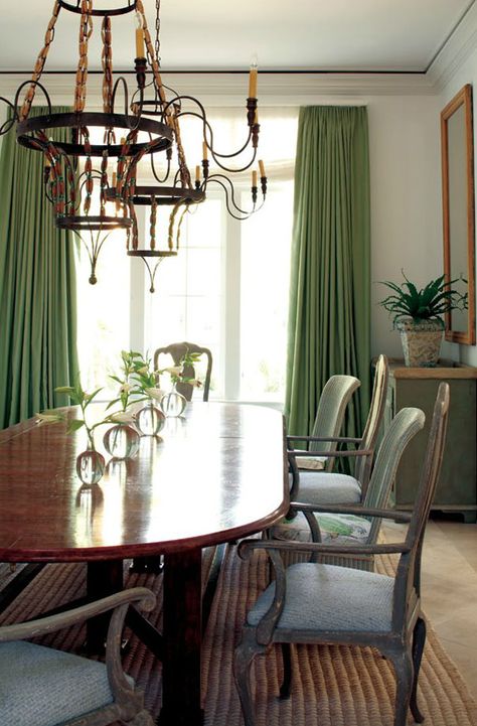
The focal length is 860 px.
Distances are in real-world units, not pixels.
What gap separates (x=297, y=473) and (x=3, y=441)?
3.78 feet

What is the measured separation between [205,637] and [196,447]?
70 cm

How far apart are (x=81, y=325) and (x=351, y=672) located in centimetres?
376

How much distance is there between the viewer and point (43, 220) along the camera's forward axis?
5777 mm

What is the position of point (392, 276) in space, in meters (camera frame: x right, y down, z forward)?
(1.05, -0.59, 5.83)

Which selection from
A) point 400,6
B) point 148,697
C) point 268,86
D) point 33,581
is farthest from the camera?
point 268,86

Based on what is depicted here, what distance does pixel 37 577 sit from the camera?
387 cm

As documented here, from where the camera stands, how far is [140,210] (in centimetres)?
612

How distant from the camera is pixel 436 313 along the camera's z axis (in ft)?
16.7

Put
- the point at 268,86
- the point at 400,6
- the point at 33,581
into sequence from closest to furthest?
the point at 33,581
the point at 400,6
the point at 268,86

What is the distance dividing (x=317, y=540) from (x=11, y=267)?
3.75 m

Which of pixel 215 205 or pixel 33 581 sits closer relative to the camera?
pixel 33 581

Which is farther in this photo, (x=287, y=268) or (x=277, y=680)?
(x=287, y=268)

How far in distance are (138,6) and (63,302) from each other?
346cm

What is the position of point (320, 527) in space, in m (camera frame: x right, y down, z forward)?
(0.29, 0.57, 3.00)

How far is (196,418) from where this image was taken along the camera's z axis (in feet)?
13.2

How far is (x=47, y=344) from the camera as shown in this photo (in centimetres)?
582

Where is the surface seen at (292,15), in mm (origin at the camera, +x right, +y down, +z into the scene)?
(293, -1889, 4664)

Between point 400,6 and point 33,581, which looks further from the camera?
point 400,6

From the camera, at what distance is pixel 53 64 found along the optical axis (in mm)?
5621

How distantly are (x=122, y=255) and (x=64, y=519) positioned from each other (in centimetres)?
414

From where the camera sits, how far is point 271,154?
5.84 m

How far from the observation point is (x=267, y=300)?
6031 millimetres
